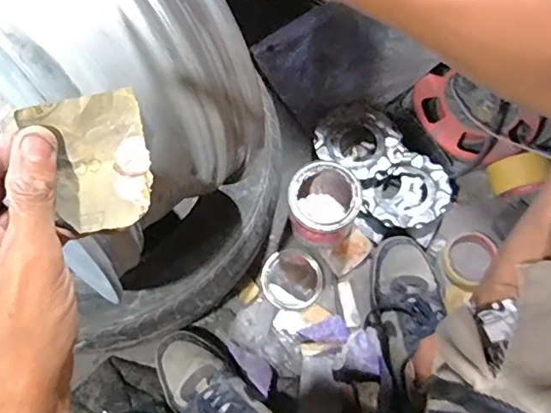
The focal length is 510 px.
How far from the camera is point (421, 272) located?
79.3 cm

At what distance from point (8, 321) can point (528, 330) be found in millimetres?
478

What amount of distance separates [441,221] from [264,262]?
11.60 inches

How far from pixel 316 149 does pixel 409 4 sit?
1.609 feet

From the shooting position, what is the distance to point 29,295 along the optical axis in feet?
0.680

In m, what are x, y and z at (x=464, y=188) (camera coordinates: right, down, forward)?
(0.321, -0.032, 0.883)

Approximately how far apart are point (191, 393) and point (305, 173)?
0.348 meters

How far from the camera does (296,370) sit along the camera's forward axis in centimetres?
78.1

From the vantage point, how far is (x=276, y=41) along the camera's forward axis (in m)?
0.879

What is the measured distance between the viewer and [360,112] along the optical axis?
2.829ft

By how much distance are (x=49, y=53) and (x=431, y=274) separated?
0.630 meters

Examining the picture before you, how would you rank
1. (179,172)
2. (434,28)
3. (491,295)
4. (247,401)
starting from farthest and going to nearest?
(247,401), (491,295), (179,172), (434,28)

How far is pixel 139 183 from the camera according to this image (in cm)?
24.3

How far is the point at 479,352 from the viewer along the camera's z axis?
0.543m

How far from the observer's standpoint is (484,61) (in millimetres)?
366

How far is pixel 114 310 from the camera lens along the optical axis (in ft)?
2.033

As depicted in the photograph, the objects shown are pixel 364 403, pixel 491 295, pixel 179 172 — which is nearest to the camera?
pixel 179 172

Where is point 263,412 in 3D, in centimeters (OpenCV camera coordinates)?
(-1.7, 27.1, 68.1)

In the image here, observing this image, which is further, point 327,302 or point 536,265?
point 327,302

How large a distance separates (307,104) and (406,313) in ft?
1.221

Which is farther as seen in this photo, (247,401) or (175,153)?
(247,401)

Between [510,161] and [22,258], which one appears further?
[510,161]

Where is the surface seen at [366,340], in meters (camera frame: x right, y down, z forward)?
(0.138, 0.203, 0.790)
